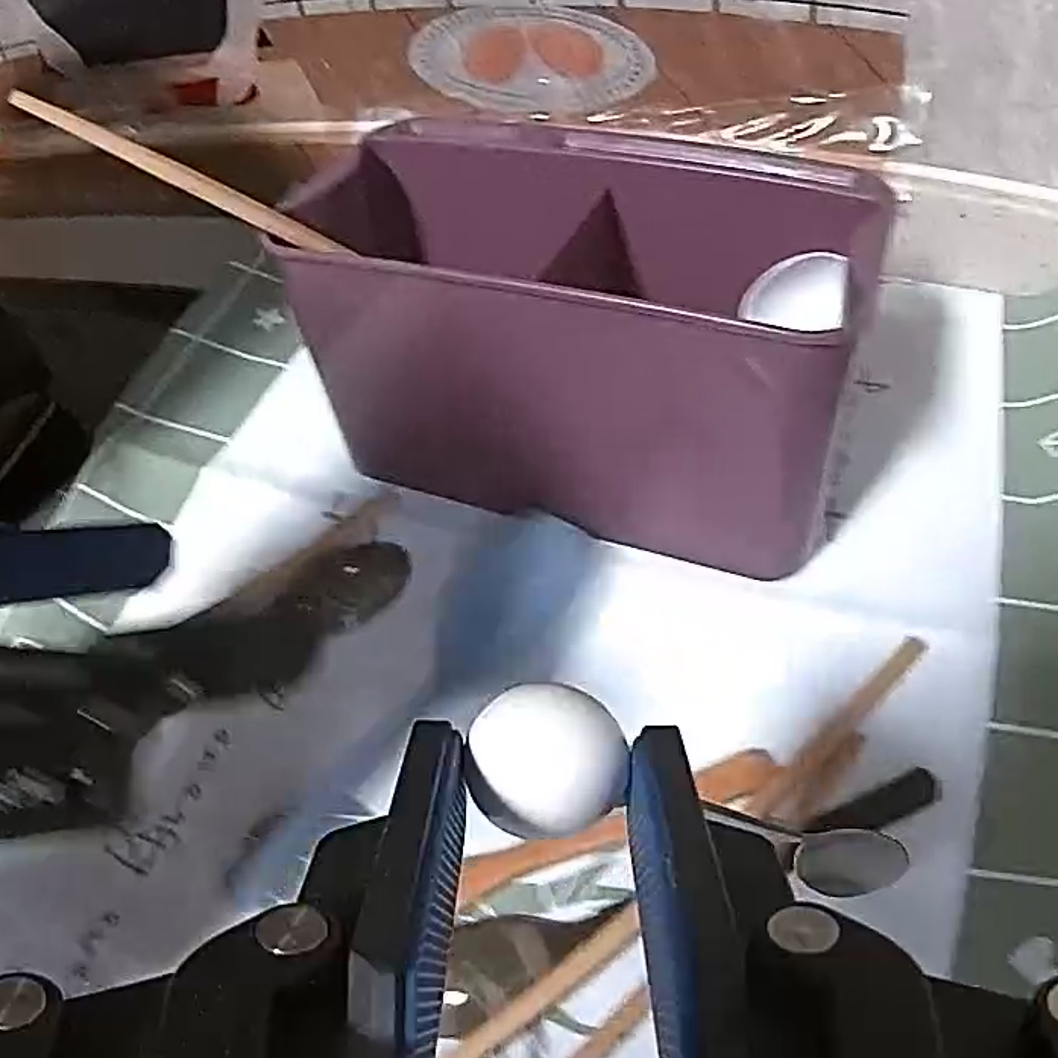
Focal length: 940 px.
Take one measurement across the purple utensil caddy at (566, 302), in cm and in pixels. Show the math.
Physical size ≈ 13.4 cm
Edge pixels: (519, 510), (606, 132)
Apparent size = √((606 - 519)² + (510 - 132)²) = 388 px
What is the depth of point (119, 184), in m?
0.519
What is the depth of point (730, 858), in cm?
9.2
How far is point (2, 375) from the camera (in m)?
0.392
